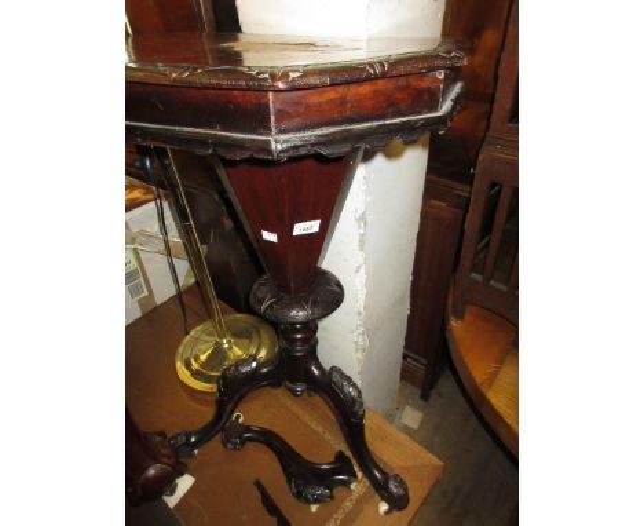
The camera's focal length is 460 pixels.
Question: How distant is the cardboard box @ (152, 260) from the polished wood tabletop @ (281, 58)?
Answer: 0.898 metres

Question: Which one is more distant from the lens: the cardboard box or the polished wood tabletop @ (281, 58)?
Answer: The cardboard box

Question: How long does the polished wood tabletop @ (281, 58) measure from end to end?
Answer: 0.412 metres

